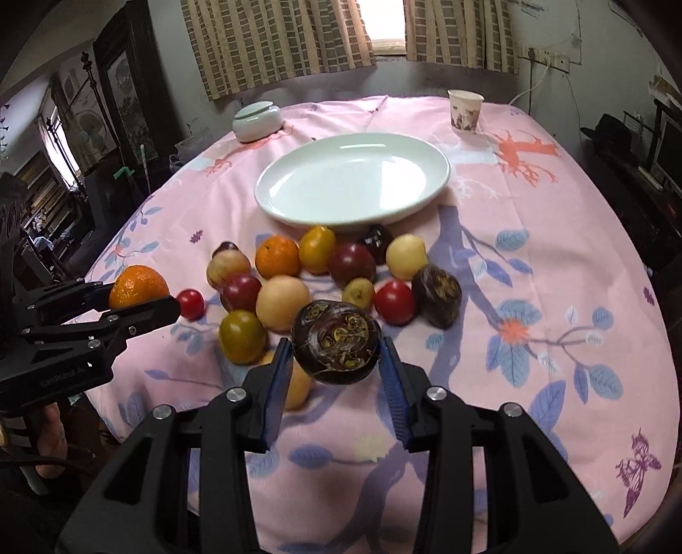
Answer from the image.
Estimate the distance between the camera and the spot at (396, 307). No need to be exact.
about 7 inches

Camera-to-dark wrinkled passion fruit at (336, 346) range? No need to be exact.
about 4 inches

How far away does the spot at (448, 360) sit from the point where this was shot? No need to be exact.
about 7 inches

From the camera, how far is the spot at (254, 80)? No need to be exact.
about 40 inches

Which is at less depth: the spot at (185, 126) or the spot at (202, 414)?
the spot at (202, 414)

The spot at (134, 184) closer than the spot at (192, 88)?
no

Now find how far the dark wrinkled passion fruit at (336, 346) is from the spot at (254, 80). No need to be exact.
about 57 inches

